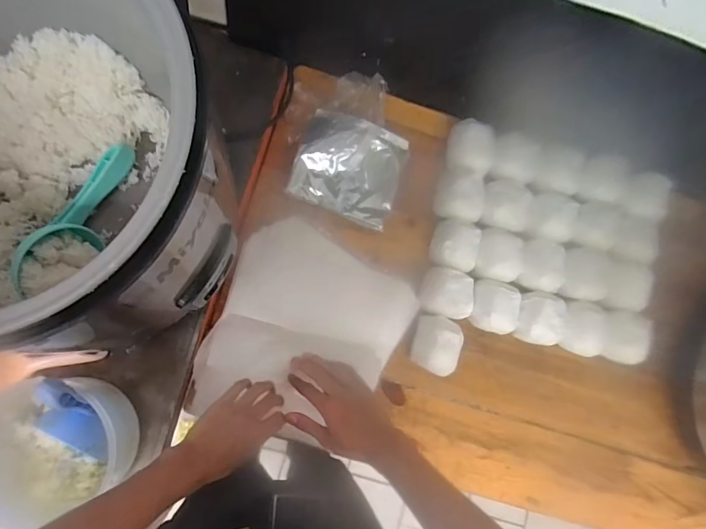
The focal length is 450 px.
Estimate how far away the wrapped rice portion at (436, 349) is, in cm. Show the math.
Edge pixels: (444, 317), (429, 372)
True size ≈ 8.7 cm
Size in pixels = √((444 - 429)² + (372 - 317)²) = 57 px
Distance = focal length × true size / size in pixels = 450 × 8.7 / 57 = 68.7 cm
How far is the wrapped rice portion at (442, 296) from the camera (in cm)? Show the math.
Edge pixels: (418, 294), (473, 294)
True size ≈ 8.5 cm
Size in pixels = 473 - 418 = 55 px
Distance = focal length × true size / size in pixels = 450 × 8.5 / 55 = 69.5 cm
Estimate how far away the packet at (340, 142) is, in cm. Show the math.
Edge pixels: (378, 73), (337, 214)
True size ≈ 23.0 cm
Size in pixels = √((378 - 337)² + (214 - 73)²) = 147 px
Distance = focal length × true size / size in pixels = 450 × 23.0 / 147 = 70.4 cm
